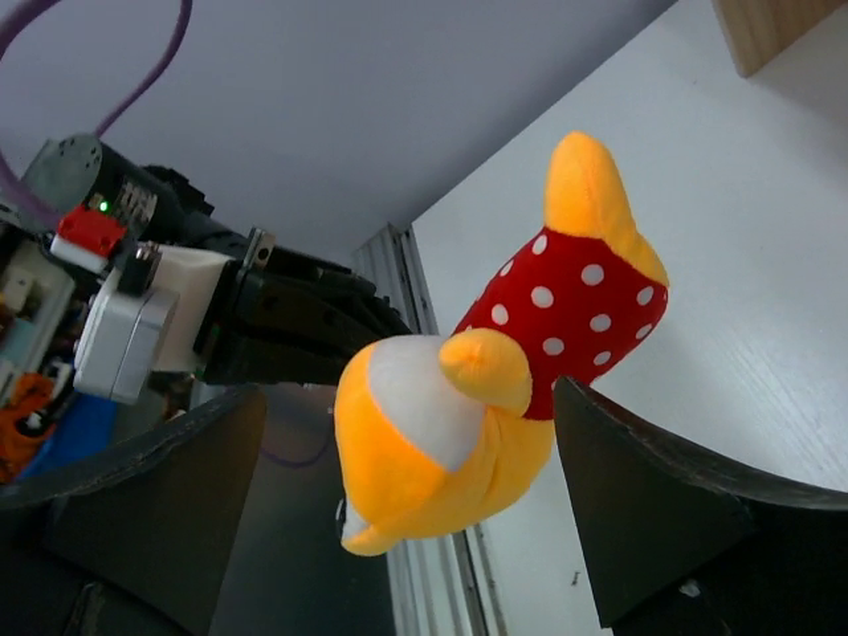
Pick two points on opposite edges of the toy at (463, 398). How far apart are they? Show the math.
Real size ≈ 17.0 cm
Edges: (342, 525), (633, 222)
Size in pixels = √((633 − 342)² + (525 − 222)²) = 420 px
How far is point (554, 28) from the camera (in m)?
0.686
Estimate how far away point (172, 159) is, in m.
0.748
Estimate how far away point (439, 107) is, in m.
0.747
